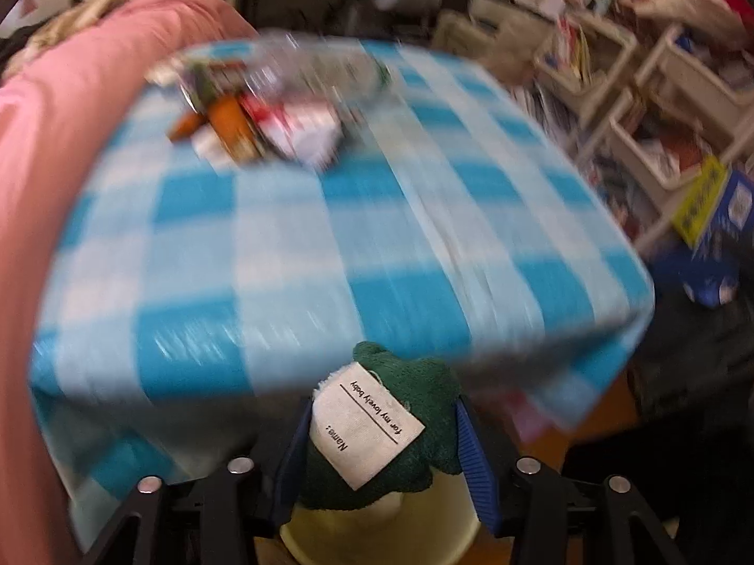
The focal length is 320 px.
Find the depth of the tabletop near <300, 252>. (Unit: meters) About 0.170 m.
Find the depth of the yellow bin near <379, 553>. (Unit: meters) About 0.344 m.
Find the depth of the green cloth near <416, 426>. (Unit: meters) About 0.095 m.
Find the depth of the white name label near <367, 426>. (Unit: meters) About 0.094 m.
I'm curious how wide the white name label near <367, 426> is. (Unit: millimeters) Maybe 31 mm.
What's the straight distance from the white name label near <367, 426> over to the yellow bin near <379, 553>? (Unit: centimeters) About 36.9 cm, straight-line.
